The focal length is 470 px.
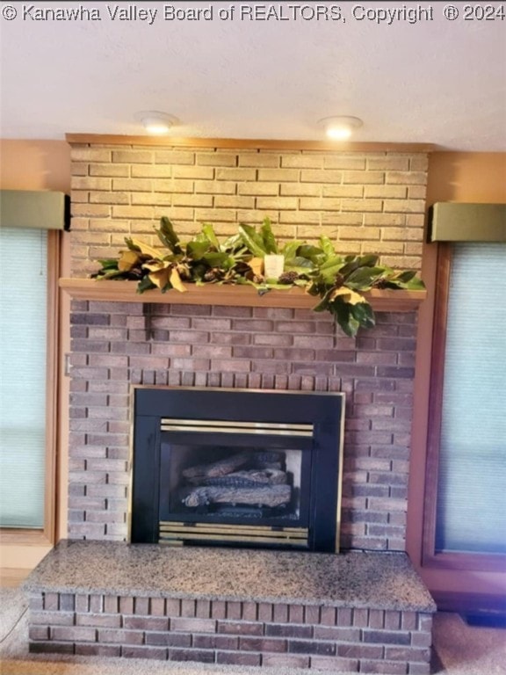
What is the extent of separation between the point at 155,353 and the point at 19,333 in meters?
0.76

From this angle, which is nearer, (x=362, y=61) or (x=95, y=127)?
(x=362, y=61)

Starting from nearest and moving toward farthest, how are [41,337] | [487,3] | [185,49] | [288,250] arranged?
1. [487,3]
2. [185,49]
3. [288,250]
4. [41,337]

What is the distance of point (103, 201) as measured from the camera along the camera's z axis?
2.24m

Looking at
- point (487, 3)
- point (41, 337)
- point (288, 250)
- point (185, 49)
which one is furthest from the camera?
point (41, 337)

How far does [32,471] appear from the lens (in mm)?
2482

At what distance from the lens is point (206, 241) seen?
79.4 inches

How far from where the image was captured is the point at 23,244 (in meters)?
2.39

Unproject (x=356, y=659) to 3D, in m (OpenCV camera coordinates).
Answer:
(0.42, 1.30, 1.89)

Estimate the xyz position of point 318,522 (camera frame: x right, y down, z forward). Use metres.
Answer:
(0.31, 0.88, 2.23)

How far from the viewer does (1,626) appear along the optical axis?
2.08m

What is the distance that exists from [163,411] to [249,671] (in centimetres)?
112

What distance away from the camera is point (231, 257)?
2.01 meters

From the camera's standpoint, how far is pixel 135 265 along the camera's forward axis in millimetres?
1987

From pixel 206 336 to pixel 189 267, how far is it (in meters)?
0.40

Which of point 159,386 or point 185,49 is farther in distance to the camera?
point 159,386

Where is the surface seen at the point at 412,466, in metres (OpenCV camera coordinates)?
(0.81, 0.66, 2.39)

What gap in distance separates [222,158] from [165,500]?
166cm

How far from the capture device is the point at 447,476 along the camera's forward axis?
2422mm

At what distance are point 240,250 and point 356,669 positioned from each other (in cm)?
180

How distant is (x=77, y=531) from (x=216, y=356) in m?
1.09

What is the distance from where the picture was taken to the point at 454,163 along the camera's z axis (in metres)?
2.30

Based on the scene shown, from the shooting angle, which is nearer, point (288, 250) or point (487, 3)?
point (487, 3)
